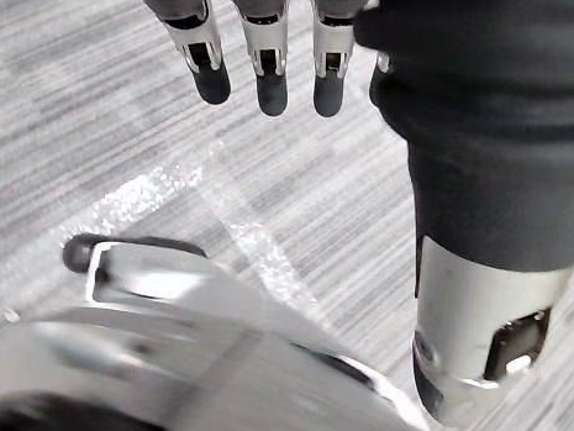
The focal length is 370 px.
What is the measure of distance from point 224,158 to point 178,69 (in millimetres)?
148

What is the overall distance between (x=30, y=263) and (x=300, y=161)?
399mm

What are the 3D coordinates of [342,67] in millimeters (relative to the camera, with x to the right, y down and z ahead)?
(26, -69, 171)

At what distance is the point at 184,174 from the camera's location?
0.563 meters

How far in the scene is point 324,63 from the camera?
167 millimetres

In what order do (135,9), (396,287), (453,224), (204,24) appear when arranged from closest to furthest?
(453,224)
(204,24)
(135,9)
(396,287)

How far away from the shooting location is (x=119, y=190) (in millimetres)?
540

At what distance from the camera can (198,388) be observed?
0.239 metres

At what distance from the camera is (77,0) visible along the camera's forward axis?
0.543 metres

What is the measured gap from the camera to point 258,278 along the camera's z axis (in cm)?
58.5

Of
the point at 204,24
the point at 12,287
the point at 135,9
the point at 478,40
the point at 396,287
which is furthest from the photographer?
the point at 396,287

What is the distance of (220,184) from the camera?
0.576 meters

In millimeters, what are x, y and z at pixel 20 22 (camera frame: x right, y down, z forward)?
(-363, -264, 524)

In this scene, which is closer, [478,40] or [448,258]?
[478,40]

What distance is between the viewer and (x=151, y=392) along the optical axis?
0.229m

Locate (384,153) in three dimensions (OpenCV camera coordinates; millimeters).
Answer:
(177, -112, 661)

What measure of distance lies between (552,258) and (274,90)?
15.1 centimetres

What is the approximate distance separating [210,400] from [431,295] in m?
0.183

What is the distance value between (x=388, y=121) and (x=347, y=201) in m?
0.564

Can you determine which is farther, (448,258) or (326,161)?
(326,161)

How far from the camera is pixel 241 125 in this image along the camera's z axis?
0.589m

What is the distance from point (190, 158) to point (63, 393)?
37.8 cm
